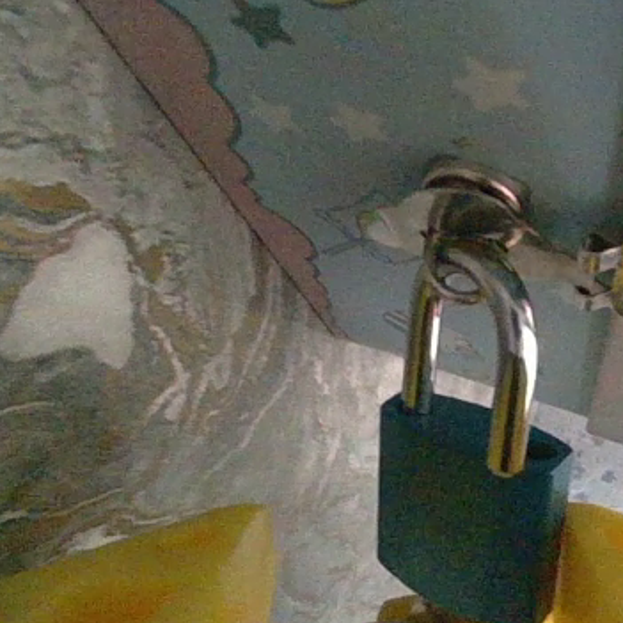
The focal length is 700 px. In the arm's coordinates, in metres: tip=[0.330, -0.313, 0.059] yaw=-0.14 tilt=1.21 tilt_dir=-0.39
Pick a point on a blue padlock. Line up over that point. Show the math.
Blue padlock: at (471, 512)
Spot straight below the gripper: (409, 543)
Gap right in the image ≈ 0.002 m
Gap up in the image ≈ 0.008 m
Image right, in the arm's axes = (cos(yaw), sin(yaw)) = (cos(-0.14), sin(-0.14)) = (0.990, -0.140)
Image up, in the arm's axes = (-sin(yaw), cos(yaw)) = (0.140, 0.990)
Move = gap right × image right + gap up × image up = 0.002 × (0.990, -0.140) + 0.008 × (0.140, 0.990) = (0.003, 0.008) m
Goal = tip + move = (0.330, -0.313) + (0.003, 0.008) = (0.333, -0.305) m
Distance to move = √(0.003² + 0.008²) = 0.009 m
Already lined up (within 0.02 m)? 0.009 < 0.02, so yes
